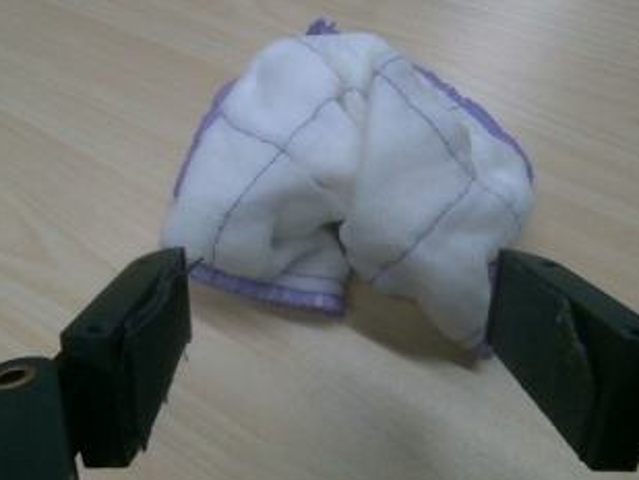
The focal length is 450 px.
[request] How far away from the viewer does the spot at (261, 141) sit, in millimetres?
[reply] Roughly 142 millimetres.
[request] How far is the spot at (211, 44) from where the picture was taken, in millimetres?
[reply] About 243 millimetres from the camera.
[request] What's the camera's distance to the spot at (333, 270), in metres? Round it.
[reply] It's about 0.16 metres away.
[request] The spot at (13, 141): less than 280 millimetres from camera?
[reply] yes
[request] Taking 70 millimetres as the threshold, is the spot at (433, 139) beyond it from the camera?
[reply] yes
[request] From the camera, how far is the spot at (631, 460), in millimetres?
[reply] Looks like 70 millimetres.
